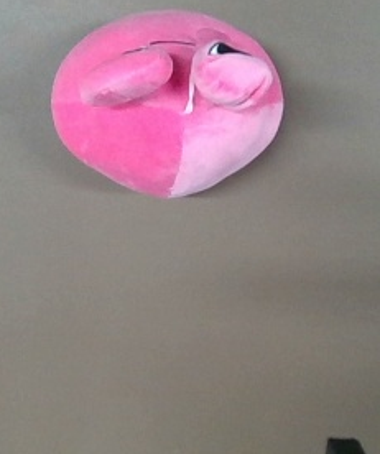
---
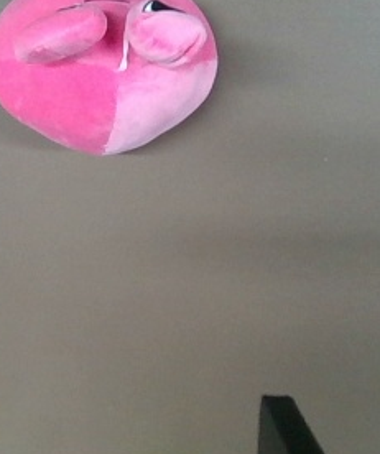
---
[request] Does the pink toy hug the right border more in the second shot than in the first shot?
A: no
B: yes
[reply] A
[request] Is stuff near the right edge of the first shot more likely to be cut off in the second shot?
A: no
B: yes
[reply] A
